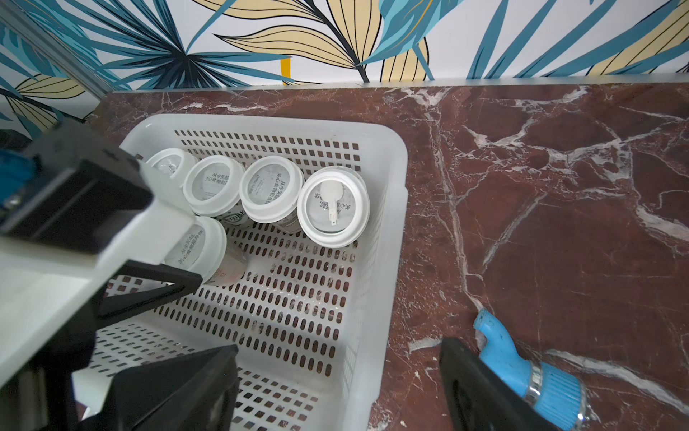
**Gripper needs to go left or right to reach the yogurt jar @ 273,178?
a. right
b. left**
b

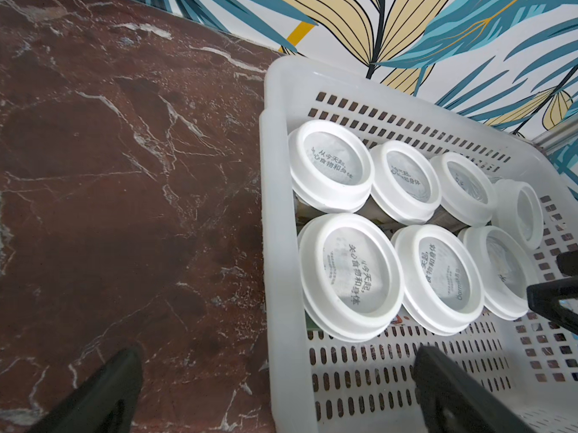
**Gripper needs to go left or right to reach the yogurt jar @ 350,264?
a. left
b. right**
b

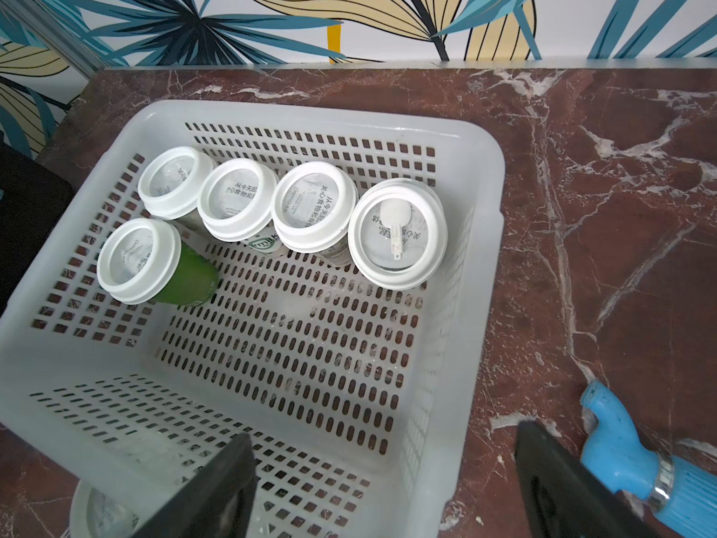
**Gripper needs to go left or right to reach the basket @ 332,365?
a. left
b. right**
a

